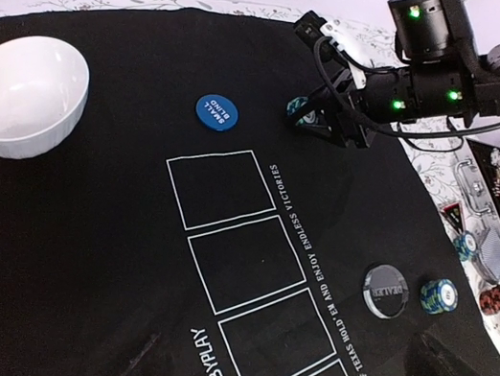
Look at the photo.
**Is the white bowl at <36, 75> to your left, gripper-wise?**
Yep.

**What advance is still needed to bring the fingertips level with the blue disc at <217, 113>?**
28.4 centimeters or so.

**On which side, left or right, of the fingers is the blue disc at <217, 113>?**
My answer: left.

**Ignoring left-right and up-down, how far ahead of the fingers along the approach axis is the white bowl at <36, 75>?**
Approx. 18.6 centimeters.

